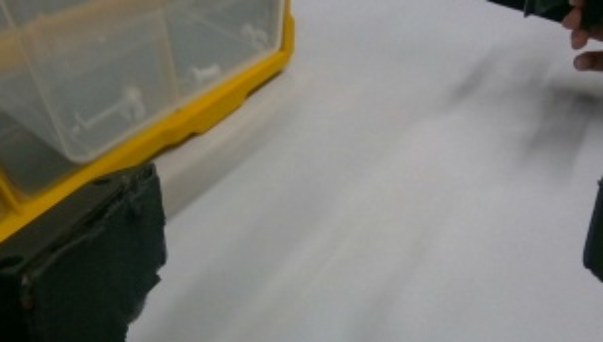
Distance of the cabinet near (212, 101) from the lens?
0.340 m
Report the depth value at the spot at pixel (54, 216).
0.072 m
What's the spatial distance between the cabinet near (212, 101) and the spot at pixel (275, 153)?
0.064 m
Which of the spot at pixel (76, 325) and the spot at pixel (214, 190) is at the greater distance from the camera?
the spot at pixel (214, 190)
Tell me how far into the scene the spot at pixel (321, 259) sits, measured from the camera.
0.270 m
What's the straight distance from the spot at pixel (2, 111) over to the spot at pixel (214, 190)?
0.128 m
